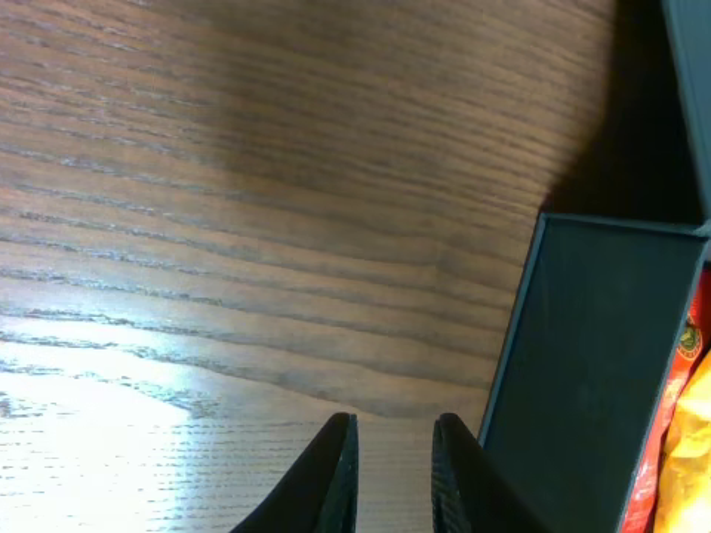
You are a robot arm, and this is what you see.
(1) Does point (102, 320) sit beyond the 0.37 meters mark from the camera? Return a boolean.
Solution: false
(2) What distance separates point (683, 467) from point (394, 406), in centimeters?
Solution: 15.3 centimeters
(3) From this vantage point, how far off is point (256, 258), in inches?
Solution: 7.3 inches
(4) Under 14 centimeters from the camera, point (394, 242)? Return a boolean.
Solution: false
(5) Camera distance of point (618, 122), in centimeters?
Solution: 22.0 centimeters
